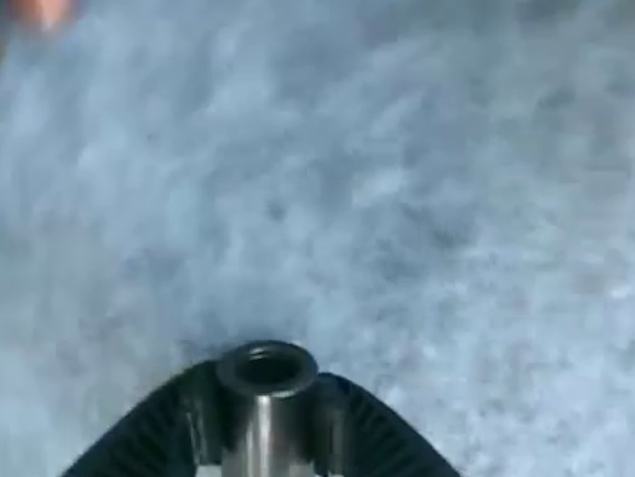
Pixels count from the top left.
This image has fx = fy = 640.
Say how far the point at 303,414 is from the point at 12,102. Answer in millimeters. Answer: 70
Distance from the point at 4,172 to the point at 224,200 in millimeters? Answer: 36
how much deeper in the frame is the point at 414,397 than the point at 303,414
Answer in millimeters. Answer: 23
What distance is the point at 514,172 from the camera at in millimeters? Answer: 118
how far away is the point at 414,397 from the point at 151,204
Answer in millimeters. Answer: 66
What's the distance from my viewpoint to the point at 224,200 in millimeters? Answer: 116
